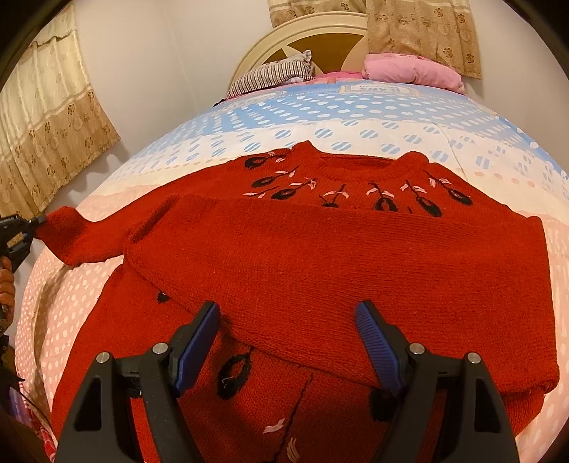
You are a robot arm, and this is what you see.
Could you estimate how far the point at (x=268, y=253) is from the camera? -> about 15.0 cm
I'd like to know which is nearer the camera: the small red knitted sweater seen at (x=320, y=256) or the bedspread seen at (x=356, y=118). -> the small red knitted sweater
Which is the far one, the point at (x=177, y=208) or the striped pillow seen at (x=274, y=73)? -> the striped pillow seen at (x=274, y=73)
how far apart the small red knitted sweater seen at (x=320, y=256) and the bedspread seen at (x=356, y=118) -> about 36.3 cm
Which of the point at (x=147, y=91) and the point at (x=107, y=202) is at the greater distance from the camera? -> the point at (x=147, y=91)
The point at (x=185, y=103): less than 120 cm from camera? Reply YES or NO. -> NO
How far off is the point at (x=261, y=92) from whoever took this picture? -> about 109.1 cm
